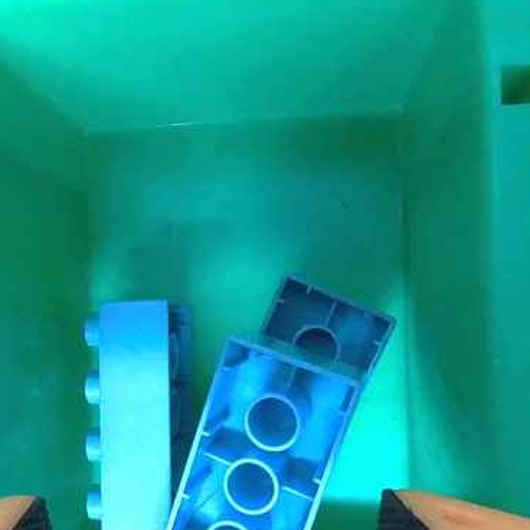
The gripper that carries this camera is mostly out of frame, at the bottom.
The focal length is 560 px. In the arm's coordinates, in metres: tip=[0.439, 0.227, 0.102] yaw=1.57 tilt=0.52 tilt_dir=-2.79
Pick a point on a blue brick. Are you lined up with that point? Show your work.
Blue brick: pixel (278, 409)
Spot straight below the gripper: (244, 467)
Gap right in the picture ≈ 0.009 m
Gap up in the picture ≈ 0.013 m
Picture right, in the arm's axes = (cos(yaw), sin(yaw)) = (cos(1.57), sin(1.57)) = (0.001, 1.000)
Picture up, in the arm's axes = (-sin(yaw), cos(yaw)) = (-1.000, 0.001)
Move = gap right × picture right + gap up × picture up = 0.009 × (0.001, 1.000) + 0.013 × (-1.000, 0.001) = (-0.013, 0.009) m
New position = tip + move = (0.439, 0.227) + (-0.013, 0.009) = (0.426, 0.236) m
Length of the move = √((-0.013)² + 0.009²) = 0.016 m
Lined up (within 0.02 m)? 0.016 < 0.02, so yes
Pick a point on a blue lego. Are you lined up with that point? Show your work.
Blue lego: pixel (140, 337)
Spot straight below the gripper: (244, 467)
Gap right in the picture ≈ -0.028 m
Gap up in the picture ≈ 0.030 m
Picture right, in the arm's axes = (cos(yaw), sin(yaw)) = (cos(1.57), sin(1.57)) = (0.001, 1.000)
Picture up, in the arm's axes = (-sin(yaw), cos(yaw)) = (-1.000, 0.001)
Move = gap right × picture right + gap up × picture up = -0.028 × (0.001, 1.000) + 0.030 × (-1.000, 0.001) = (-0.030, -0.028) m
New position = tip + move = (0.439, 0.227) + (-0.030, -0.028) = (0.409, 0.199) m
Length of the move = √((-0.030)² + (-0.028)²) = 0.041 m
Lined up (within 0.02 m)? 0.041 ≥ 0.02, so no
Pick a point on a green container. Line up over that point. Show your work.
Green container: pixel (176, 131)
Spot straight below the gripper: (244, 467)
Gap right in the picture ≈ -0.025 m
Gap up in the picture ≈ 0.096 m
Picture right, in the arm's axes = (cos(yaw), sin(yaw)) = (cos(1.57), sin(1.57)) = (0.001, 1.000)
Picture up, in the arm's axes = (-sin(yaw), cos(yaw)) = (-1.000, 0.001)
Move = gap right × picture right + gap up × picture up = -0.025 × (0.001, 1.000) + 0.096 × (-1.000, 0.001) = (-0.096, -0.025) m
New position = tip + move = (0.439, 0.227) + (-0.096, -0.025) = (0.343, 0.202) m
Length of the move = √((-0.096)² + (-0.025)²) = 0.099 m
Lined up before moving (within 0.02 m)? 0.099 ≥ 0.02, so no
